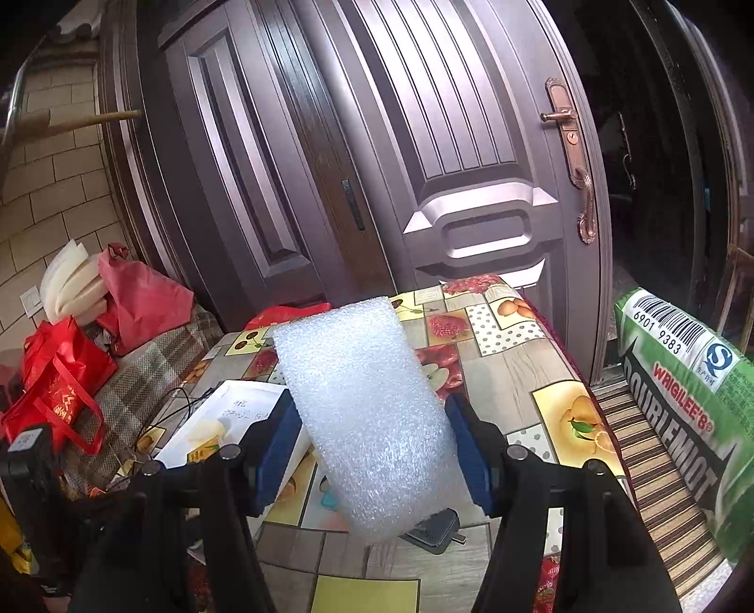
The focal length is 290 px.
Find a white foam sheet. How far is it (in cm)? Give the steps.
Location: (368, 415)
Edge pixels: (311, 442), (434, 391)
Size in pixels = √((434 - 311)² + (442 - 391)²) = 133 px
True size ≈ 5.1 cm
Distance = focal length · true size / size in pixels = 290 · 5.1 / 133 = 11.1 cm
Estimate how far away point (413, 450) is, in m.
0.098
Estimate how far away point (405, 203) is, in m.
0.848
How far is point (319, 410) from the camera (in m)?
0.103
